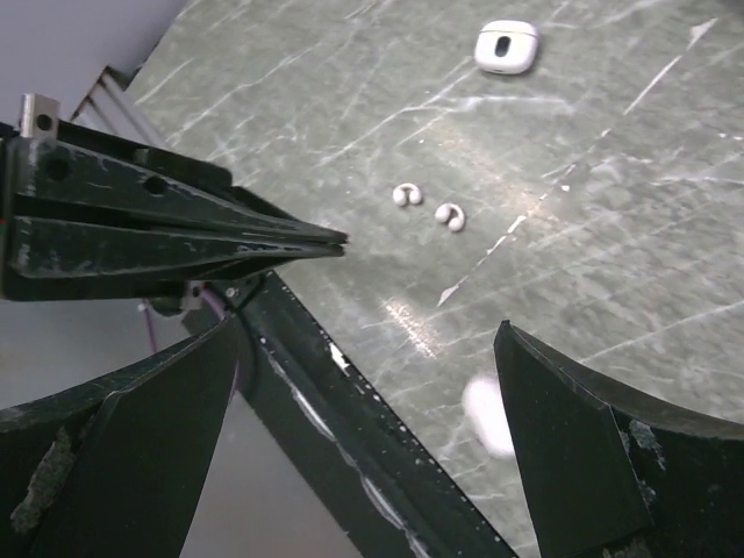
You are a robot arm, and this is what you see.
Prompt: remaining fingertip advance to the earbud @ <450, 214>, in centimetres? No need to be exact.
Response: Approx. 24 centimetres.

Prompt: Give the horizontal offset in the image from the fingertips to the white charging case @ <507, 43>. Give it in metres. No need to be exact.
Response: 0.12 metres to the right.

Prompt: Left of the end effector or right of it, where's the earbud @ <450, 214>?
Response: Right.

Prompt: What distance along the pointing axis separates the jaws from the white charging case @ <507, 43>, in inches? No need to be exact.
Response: Approx. 13 inches.

